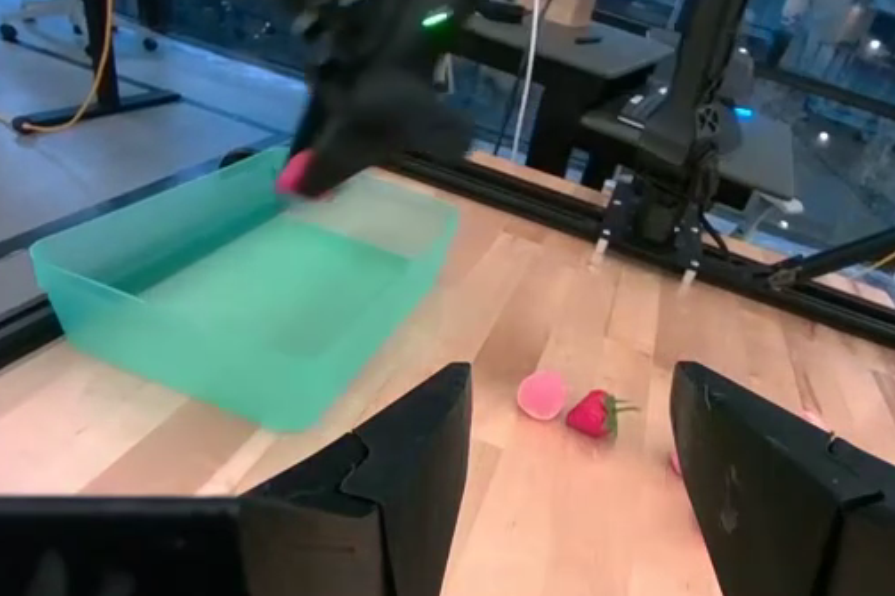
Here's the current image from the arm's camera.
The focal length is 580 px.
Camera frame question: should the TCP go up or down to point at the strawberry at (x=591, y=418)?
Down.
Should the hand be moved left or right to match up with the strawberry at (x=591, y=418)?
Right.
